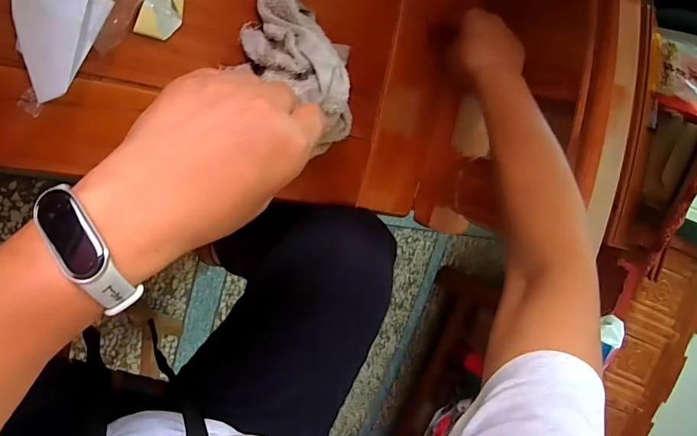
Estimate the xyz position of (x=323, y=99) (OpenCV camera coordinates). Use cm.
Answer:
(-1.6, -8.7, 34.4)

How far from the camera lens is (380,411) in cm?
156.7

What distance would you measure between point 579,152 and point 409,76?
0.204 m

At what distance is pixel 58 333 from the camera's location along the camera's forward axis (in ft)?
0.571

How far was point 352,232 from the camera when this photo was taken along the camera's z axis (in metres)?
0.491

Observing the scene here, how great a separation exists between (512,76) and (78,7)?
14.10 inches

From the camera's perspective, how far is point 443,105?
1.794 ft

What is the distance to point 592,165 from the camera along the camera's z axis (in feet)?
1.350

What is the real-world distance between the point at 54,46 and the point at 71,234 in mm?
148

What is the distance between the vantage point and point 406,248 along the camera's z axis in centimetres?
130.6

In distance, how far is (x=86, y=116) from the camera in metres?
0.282

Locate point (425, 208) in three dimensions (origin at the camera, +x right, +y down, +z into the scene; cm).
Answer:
(9.2, -1.0, 56.0)

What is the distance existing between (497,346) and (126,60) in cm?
31.9

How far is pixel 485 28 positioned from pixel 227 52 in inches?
10.00

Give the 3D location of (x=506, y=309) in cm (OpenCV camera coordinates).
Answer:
(11.4, 6.2, 31.5)

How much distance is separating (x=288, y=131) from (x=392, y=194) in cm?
32.9

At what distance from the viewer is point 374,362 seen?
1.388m

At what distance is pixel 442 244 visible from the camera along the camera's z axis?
1449 millimetres
